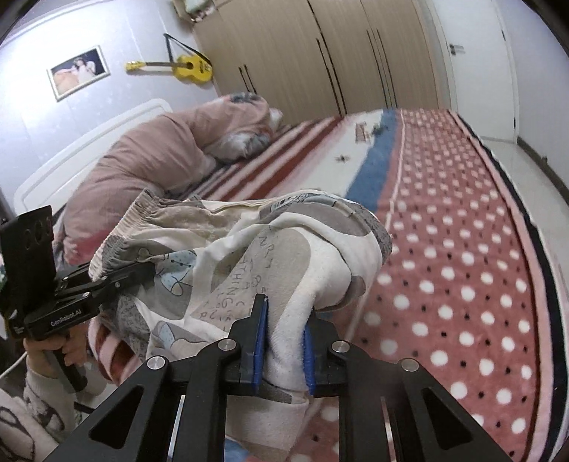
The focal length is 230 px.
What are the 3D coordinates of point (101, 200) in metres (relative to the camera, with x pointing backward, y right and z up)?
(-0.592, -0.616, 0.113)

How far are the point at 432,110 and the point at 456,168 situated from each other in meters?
0.659

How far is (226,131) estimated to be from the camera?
3.063 ft

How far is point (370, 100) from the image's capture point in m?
1.609

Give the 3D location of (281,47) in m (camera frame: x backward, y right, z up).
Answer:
(-1.552, -0.014, 1.634)

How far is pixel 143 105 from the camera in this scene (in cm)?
140.3

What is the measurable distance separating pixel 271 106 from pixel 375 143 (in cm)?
169.8

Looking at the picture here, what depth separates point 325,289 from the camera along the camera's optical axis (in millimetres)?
105

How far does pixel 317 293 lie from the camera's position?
10.2 cm

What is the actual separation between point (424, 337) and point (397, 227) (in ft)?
0.645

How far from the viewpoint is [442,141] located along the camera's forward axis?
559 mm

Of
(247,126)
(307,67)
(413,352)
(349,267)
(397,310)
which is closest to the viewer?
(349,267)

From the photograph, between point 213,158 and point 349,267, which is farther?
point 213,158

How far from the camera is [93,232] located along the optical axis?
1.879 ft

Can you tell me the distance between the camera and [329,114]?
183.8cm

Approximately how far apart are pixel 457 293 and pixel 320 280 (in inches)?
8.90

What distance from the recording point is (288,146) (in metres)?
0.946

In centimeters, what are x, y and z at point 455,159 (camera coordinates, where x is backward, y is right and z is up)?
(-46.3, 45.3, 19.7)

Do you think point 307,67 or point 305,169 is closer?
point 305,169

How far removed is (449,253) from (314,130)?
929 millimetres

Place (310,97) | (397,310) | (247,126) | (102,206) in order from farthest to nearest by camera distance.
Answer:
1. (310,97)
2. (247,126)
3. (102,206)
4. (397,310)

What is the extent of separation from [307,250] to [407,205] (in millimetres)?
348
